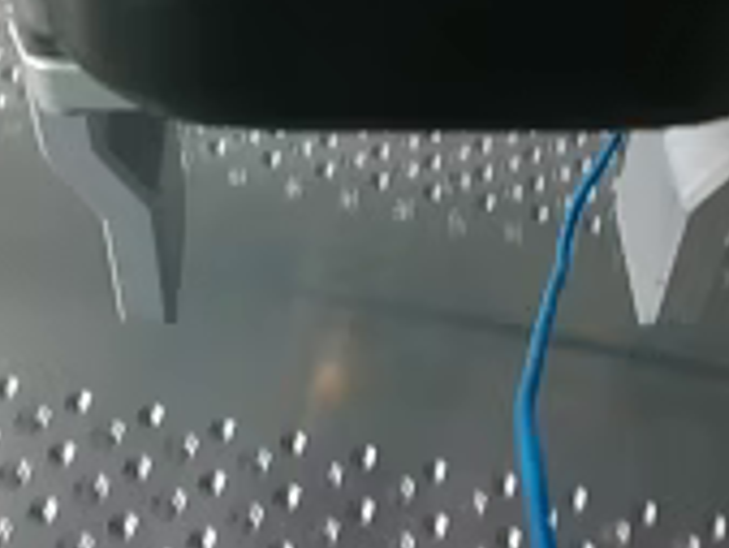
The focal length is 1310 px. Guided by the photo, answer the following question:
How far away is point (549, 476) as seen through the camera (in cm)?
37.3

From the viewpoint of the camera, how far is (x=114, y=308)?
1.270 feet

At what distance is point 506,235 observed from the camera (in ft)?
1.517

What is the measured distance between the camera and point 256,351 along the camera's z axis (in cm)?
38.7

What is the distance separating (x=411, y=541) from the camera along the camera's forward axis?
34.2cm

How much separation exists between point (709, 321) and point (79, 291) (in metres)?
0.210

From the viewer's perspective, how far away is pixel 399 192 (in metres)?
0.469

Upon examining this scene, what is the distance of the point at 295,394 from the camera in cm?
37.6

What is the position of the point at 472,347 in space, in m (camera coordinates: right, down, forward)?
(0.033, 0.023, 0.410)

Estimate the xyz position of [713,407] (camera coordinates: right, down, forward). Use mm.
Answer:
(108, 41, 413)

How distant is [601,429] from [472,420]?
0.040 m

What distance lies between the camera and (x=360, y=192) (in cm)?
46.4

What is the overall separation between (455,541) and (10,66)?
0.251 metres

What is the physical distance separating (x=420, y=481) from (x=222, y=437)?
55 mm

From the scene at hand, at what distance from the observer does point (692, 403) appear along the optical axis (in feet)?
1.352

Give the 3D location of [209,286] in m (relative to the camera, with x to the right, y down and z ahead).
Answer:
(-0.048, 0.004, 0.404)

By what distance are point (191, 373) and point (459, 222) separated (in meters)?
0.131
